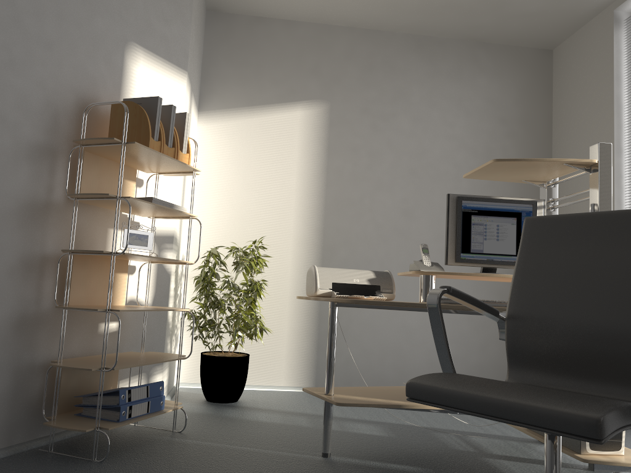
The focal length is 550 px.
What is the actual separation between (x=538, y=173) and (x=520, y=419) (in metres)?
2.07

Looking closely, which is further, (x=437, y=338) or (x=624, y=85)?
(x=624, y=85)

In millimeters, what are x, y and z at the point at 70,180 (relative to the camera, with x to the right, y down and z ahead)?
(-1179, -269, 2631)

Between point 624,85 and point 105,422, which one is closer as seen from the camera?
point 105,422

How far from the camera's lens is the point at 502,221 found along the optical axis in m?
2.85

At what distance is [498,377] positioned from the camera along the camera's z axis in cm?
444

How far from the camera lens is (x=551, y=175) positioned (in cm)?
297

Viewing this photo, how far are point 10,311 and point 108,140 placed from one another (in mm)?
844

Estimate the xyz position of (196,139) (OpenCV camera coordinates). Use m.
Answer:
(-0.94, -0.77, 4.32)

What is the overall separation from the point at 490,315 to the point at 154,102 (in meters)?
1.89

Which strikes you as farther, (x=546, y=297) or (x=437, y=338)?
(x=546, y=297)

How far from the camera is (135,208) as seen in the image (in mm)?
2722

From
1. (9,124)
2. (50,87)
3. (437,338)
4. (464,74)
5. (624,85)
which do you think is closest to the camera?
(437,338)

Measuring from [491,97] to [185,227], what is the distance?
9.13 ft

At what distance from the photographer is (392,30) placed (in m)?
4.60

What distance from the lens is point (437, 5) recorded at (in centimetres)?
418

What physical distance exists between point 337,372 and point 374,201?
1.40m

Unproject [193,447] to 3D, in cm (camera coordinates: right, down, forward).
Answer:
(-57, 99, 257)

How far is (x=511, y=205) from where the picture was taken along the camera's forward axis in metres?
2.86

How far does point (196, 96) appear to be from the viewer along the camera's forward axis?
13.7 feet

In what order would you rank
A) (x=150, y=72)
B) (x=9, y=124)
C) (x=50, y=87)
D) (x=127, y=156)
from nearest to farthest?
(x=9, y=124)
(x=50, y=87)
(x=127, y=156)
(x=150, y=72)

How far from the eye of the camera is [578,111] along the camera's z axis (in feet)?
14.3

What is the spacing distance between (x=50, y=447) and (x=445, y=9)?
3907 mm
